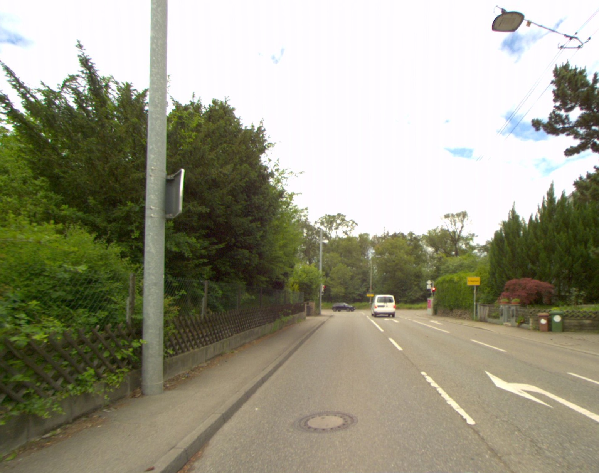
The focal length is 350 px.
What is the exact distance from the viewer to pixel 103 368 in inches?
176

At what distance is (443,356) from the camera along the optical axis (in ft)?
29.3

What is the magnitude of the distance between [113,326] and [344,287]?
65177mm

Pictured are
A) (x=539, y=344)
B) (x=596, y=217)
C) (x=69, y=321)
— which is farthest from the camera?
(x=596, y=217)

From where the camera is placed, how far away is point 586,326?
46.9 ft

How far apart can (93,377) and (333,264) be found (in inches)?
2866

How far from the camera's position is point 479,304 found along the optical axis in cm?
2311

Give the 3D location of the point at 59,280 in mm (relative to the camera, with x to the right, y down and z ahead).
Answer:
(-3092, 629, 5119)

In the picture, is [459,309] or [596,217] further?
[459,309]

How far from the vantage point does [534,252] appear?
803 inches

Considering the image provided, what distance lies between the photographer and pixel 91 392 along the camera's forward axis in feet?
14.1

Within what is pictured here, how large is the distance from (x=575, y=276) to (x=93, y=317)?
24512 millimetres

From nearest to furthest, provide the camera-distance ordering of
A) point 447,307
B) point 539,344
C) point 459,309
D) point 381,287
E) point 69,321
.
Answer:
point 69,321
point 539,344
point 459,309
point 447,307
point 381,287

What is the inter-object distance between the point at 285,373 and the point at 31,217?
5225 millimetres

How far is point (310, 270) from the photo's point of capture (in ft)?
108

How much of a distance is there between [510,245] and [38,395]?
81.3 feet

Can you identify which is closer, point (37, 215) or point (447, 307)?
point (37, 215)

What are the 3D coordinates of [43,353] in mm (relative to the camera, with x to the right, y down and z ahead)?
(-2743, 1302, 4120)

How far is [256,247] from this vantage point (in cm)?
1063

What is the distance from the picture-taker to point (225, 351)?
846cm

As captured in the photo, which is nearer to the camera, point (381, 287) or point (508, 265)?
point (508, 265)

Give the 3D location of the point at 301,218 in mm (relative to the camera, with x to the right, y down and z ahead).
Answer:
(211, -646, 14790)

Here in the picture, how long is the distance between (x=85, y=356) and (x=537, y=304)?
2584 cm
